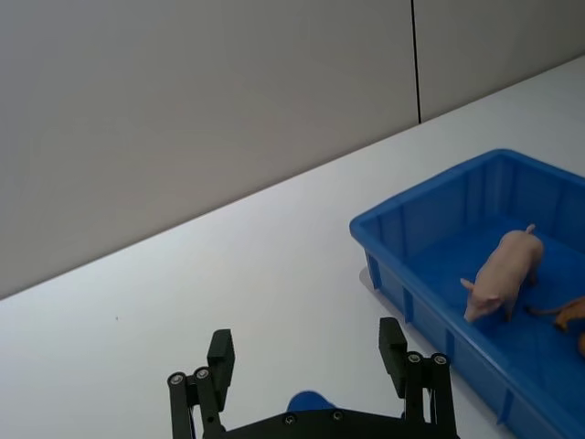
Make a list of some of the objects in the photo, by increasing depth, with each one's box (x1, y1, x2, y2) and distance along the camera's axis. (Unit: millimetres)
blue object: [287, 391, 335, 412], 236 mm
pink toy pig: [461, 224, 544, 322], 261 mm
blue plastic bin: [350, 150, 585, 439], 345 mm

